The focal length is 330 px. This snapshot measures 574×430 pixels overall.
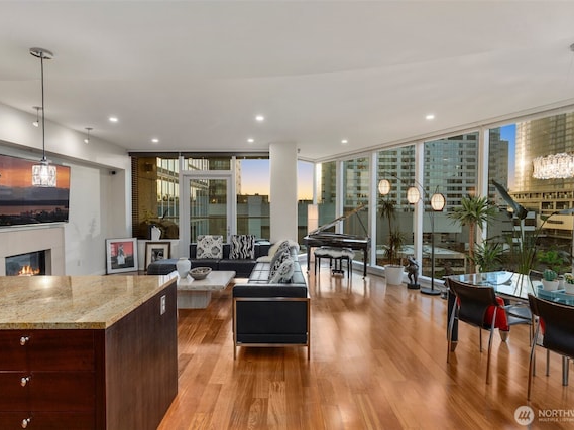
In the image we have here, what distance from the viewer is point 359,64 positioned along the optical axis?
8.40 ft

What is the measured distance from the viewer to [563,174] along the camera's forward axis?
2975mm

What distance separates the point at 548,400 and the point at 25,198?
21.7 ft

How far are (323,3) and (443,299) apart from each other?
4.91 meters

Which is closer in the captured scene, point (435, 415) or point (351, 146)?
point (435, 415)

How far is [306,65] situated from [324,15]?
27.5 inches

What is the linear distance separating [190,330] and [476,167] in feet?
16.7

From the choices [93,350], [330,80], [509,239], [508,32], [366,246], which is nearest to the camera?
[93,350]

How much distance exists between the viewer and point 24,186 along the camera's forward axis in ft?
15.8

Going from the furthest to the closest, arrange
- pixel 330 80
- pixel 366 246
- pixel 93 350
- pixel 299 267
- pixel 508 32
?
1. pixel 366 246
2. pixel 299 267
3. pixel 330 80
4. pixel 508 32
5. pixel 93 350

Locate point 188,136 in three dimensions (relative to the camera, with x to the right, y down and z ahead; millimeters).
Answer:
(-1942, -1545, 6387)

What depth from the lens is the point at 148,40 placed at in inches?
85.5

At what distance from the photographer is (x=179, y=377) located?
9.54ft

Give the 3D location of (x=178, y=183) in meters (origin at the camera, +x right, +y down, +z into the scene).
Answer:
(-2.68, -0.77, 8.00)

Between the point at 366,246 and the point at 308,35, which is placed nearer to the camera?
the point at 308,35

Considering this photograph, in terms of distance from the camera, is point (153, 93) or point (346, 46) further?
point (153, 93)

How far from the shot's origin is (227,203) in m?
7.96

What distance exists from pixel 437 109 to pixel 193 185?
5.63 m

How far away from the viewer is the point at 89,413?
158 centimetres

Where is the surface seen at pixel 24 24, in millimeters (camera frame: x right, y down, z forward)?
(-1609, -1169, 1987)

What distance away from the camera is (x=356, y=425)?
2278 mm

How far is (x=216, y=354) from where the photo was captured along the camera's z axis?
11.0 feet

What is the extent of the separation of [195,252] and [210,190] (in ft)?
6.02
